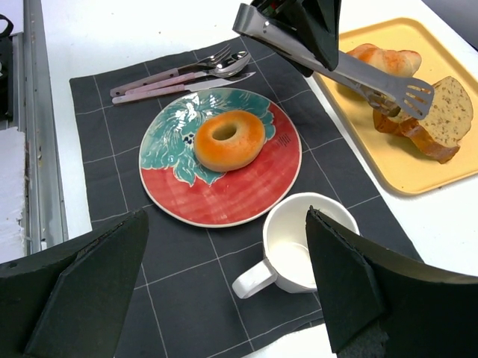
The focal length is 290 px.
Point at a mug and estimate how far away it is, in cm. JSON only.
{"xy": [286, 265], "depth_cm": 26.6}
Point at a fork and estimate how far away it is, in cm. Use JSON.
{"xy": [208, 63], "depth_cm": 47.9}
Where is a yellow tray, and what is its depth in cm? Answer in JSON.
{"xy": [407, 171], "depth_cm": 39.5}
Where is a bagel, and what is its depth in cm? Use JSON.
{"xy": [229, 139], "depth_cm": 37.4}
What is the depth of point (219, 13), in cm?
56.1
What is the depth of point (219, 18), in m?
0.554
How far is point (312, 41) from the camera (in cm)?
28.2
